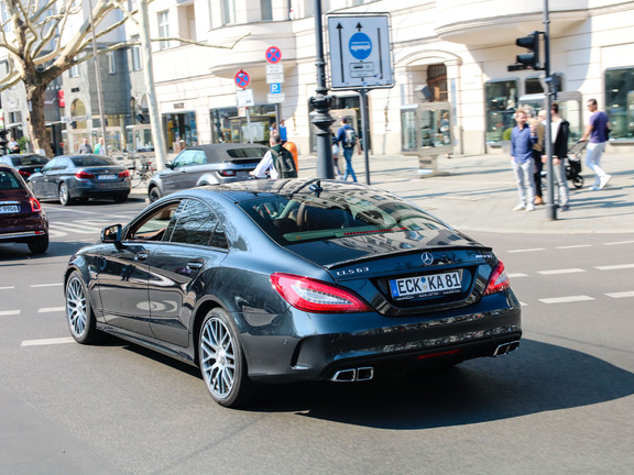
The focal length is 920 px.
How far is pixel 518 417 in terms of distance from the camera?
513 centimetres

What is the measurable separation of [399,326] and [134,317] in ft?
8.05

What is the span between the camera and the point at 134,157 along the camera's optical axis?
117ft

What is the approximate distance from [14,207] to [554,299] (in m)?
9.14

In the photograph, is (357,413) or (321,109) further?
(321,109)

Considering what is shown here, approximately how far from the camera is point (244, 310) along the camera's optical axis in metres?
5.32

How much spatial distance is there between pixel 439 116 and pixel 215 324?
20459mm

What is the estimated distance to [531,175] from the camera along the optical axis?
16.3 m

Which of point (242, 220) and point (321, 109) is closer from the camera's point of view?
point (242, 220)

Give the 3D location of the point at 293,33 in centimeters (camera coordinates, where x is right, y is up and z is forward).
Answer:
(-103, 889, 4001)

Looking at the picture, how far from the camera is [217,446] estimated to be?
192 inches

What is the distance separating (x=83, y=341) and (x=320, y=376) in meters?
3.36

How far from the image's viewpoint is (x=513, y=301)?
5.57m

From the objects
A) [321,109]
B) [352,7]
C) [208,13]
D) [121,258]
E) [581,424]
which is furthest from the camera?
[208,13]

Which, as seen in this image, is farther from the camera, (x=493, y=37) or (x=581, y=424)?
(x=493, y=37)

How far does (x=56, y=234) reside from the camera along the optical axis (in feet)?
59.3

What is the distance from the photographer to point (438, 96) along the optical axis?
34302 mm

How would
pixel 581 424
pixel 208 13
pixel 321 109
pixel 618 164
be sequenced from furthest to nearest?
1. pixel 208 13
2. pixel 618 164
3. pixel 321 109
4. pixel 581 424

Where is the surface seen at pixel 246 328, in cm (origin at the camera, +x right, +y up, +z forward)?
(-41, -52, 530)

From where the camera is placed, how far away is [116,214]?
22.0m

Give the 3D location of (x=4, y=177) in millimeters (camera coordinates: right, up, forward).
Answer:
(-5019, 965, 14830)

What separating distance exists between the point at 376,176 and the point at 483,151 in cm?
610

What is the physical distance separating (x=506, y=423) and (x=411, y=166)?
25420 millimetres
